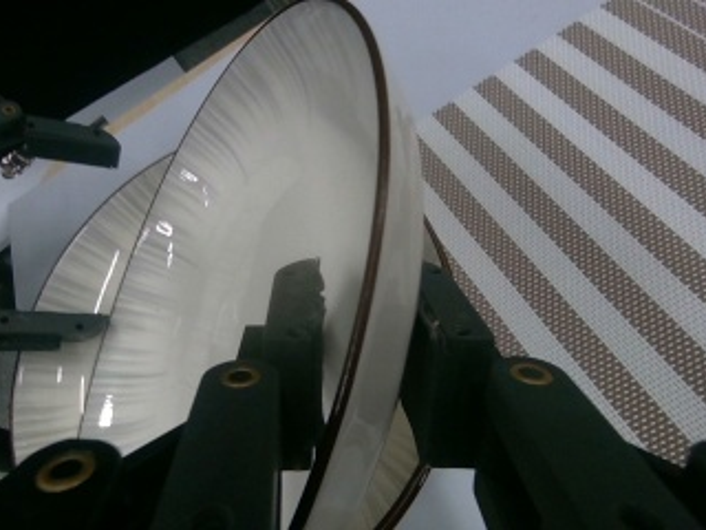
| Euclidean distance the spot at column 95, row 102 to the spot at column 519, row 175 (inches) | 47.8 |
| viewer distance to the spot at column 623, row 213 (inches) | 7.5 |
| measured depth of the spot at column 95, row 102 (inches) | 44.4 |
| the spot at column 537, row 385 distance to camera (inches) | 2.8 |
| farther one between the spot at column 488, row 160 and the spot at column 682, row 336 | spot at column 488, row 160 |
